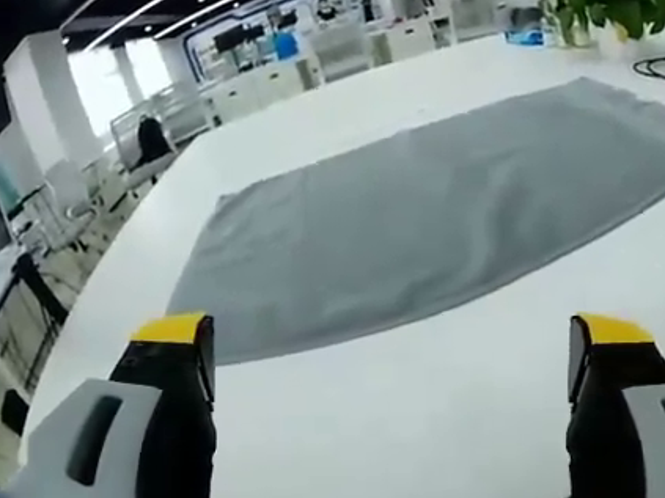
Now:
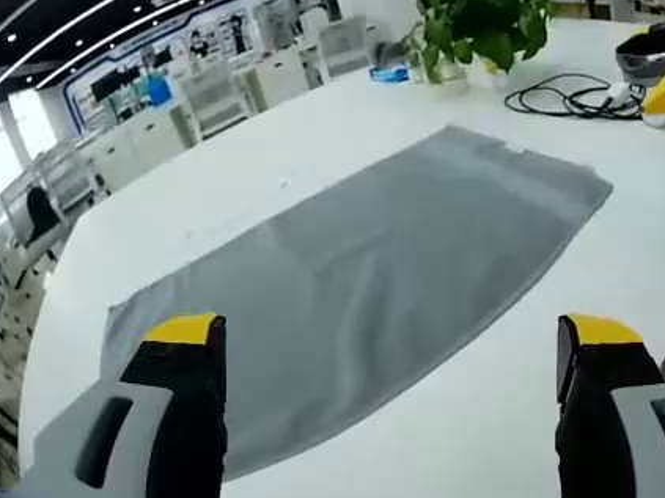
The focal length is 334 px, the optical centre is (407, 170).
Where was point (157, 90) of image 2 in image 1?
[284, 44]
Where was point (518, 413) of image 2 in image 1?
[639, 309]
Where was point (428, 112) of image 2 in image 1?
[561, 68]
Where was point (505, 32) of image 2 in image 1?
[636, 0]
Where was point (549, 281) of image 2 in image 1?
out of view
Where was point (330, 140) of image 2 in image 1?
[468, 82]
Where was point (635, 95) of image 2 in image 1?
out of view
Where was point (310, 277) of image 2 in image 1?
[444, 175]
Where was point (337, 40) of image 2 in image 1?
[467, 15]
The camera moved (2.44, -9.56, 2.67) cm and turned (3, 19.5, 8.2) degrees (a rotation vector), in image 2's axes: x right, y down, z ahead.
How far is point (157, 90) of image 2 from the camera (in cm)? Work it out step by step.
In image 1: (284, 44)
Lens distortion: too large to triangulate
Estimated depth ≈ 265.9 cm
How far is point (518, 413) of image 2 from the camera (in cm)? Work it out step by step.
In image 1: (639, 309)
Lens distortion: too large to triangulate
Estimated depth ≈ 19.2 cm
